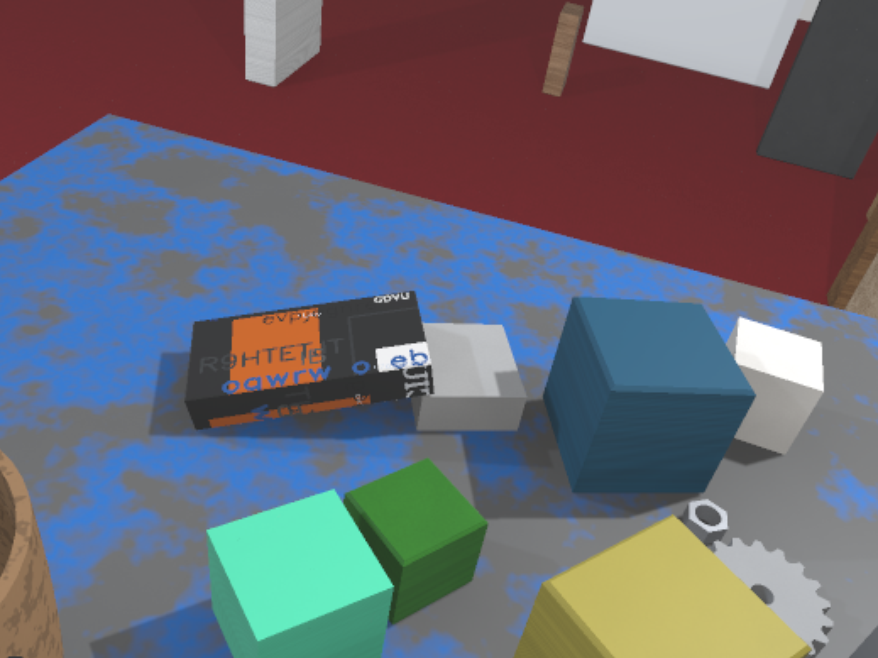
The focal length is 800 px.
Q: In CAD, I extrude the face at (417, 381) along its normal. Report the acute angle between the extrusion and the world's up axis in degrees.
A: 90
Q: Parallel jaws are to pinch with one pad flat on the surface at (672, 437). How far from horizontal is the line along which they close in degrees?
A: 0
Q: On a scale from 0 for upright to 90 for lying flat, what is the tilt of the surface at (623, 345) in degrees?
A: 90
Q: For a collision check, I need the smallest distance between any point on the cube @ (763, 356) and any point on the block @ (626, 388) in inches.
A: 0.5
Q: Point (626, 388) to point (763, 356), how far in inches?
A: 3.2
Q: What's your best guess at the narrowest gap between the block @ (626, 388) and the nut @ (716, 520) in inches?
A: 0.3
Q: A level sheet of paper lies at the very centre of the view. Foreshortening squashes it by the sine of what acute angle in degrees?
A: 36
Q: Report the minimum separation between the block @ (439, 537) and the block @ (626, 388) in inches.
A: 2.0
